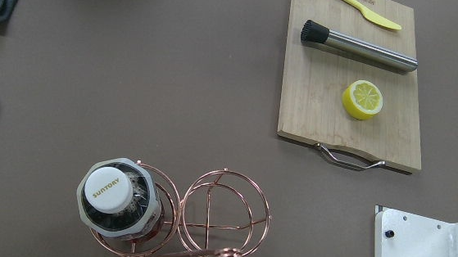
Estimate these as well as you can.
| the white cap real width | 37 millimeters |
